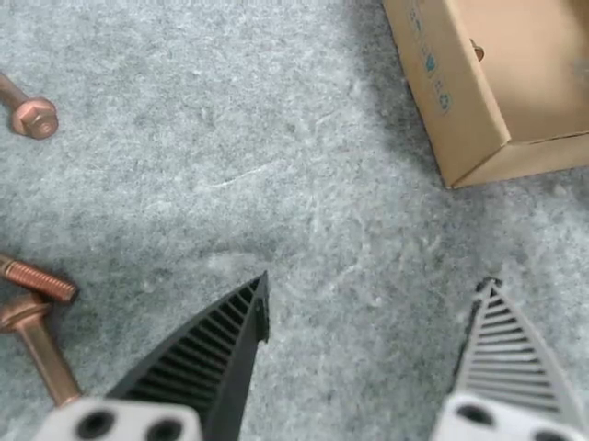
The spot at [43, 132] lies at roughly 19.6 cm from the camera.
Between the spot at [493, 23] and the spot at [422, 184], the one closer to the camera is the spot at [422, 184].
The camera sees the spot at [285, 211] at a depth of 20.5 cm.
